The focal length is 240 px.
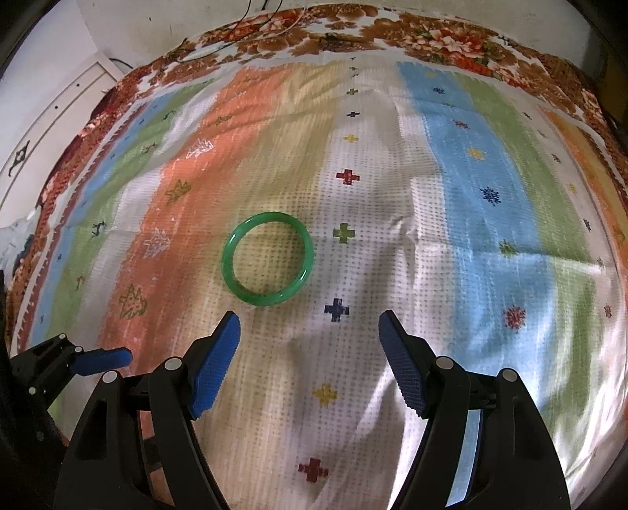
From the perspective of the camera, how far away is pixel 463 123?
23.0cm

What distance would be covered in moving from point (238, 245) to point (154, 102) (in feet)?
1.822

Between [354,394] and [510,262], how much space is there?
0.161m

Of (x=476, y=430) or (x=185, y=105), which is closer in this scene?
(x=476, y=430)

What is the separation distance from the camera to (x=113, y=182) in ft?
0.931

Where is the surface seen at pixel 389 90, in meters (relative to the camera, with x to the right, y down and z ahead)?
(0.109, -0.238, 0.273)

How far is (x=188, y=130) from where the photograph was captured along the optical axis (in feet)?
0.982

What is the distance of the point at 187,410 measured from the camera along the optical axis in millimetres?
57

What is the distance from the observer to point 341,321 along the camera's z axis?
15.5 cm

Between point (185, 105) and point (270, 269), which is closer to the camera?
point (270, 269)

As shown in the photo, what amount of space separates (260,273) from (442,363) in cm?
13.9

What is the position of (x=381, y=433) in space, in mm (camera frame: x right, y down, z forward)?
(43, 112, 118)

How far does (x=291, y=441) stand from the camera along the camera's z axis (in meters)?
0.123

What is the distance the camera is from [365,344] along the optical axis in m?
0.146

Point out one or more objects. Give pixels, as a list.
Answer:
- green bangle [267, 257]

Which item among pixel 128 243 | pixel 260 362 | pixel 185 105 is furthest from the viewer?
pixel 185 105

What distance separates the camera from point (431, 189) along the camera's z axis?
0.185 meters

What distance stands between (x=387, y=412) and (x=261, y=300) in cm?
11.5
